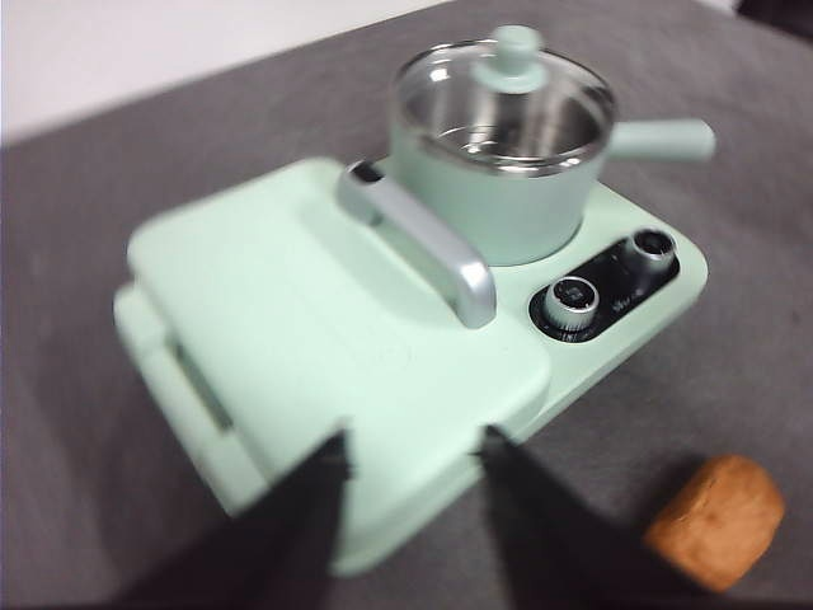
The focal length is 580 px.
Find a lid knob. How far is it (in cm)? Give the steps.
Location: (512, 70)
Opposite edges: (510, 26), (510, 93)
Size in the image = 93 − 26 = 67 px
Real size ≈ 4.3 cm
Depth = focal length × real size / size in the image = 580 × 4.3 / 67 = 37.2 cm
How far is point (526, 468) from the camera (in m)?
0.098
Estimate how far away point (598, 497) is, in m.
0.365
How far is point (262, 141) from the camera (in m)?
0.602
